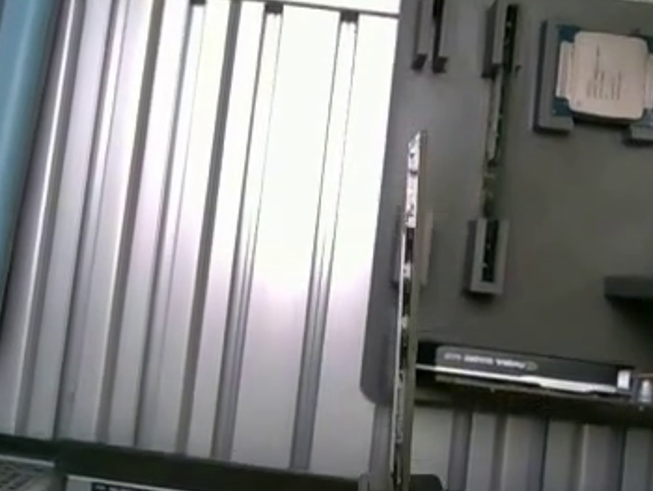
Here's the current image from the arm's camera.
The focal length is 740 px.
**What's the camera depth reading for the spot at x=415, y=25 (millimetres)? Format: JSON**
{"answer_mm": 369}

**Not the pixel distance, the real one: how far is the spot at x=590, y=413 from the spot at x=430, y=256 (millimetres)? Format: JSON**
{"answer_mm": 115}

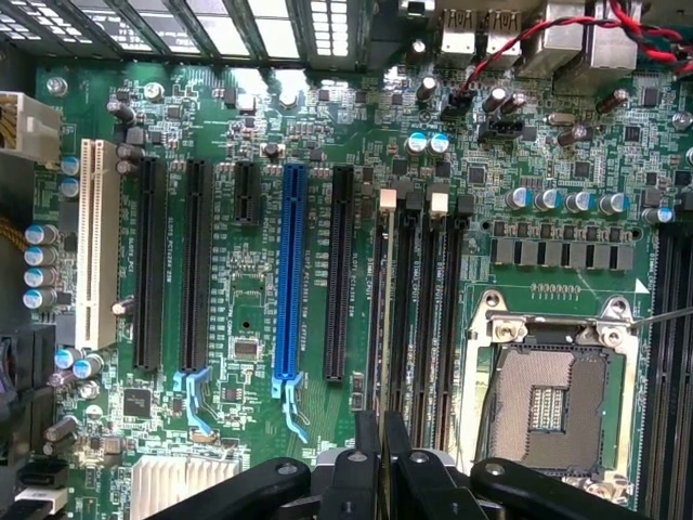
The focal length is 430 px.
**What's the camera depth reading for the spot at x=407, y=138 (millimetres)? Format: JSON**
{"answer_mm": 185}

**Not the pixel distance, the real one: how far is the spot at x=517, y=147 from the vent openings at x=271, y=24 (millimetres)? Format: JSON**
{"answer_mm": 113}

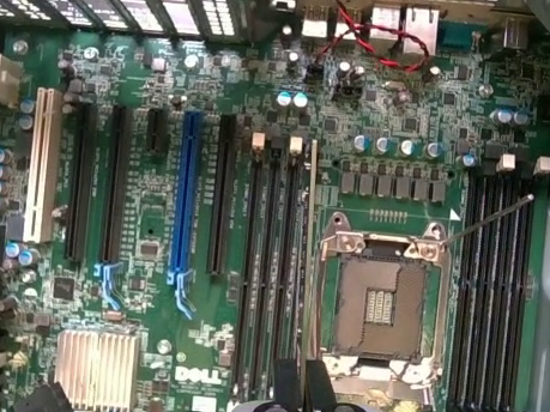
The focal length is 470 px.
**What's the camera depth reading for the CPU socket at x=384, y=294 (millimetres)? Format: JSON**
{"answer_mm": 274}

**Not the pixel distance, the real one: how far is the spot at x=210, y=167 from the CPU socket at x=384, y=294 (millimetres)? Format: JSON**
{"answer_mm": 124}

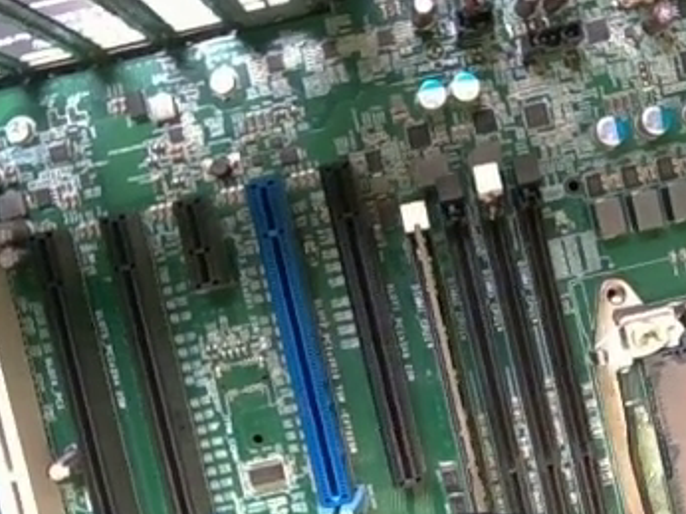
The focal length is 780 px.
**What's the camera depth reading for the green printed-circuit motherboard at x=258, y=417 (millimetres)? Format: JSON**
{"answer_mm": 225}

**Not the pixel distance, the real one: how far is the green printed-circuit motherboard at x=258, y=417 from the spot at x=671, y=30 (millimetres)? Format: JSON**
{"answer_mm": 160}

